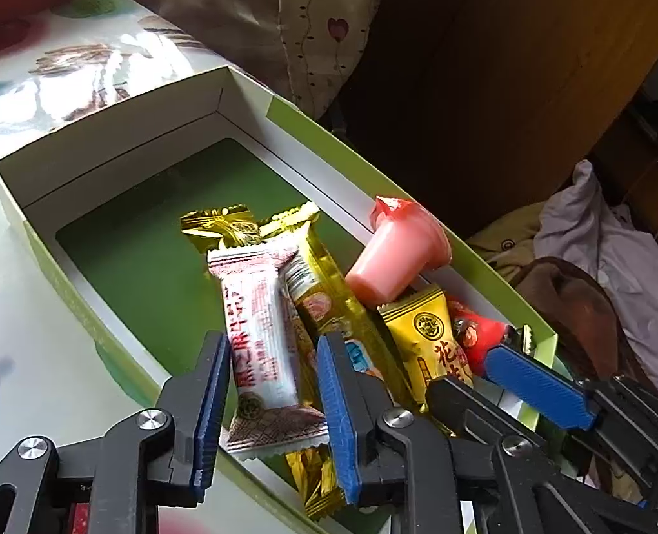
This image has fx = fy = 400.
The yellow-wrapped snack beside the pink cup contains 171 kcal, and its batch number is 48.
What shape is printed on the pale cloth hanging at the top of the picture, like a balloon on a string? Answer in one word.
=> Heart
What's the z-distance of the point @ (x=1, y=327) from the camera? No need to be exact.
=> About 5 inches
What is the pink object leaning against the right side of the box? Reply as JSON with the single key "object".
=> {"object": "small sealed plastic cup"}
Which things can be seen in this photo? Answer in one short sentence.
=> There are wrapped snacks and a pink cup in an open box, black and blue gripper jaws, a table, and a pile of fabric.
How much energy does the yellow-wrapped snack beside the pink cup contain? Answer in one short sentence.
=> It contains 171 kcal.
